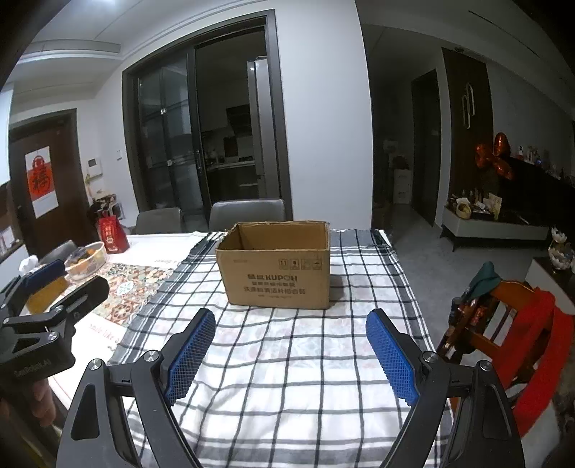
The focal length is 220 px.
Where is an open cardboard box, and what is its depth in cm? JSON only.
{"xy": [275, 268], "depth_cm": 43.0}
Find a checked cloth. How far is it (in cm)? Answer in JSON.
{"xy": [287, 360], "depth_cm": 36.1}
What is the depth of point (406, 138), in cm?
291.7
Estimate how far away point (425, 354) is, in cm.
7.5
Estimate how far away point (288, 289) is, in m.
0.452
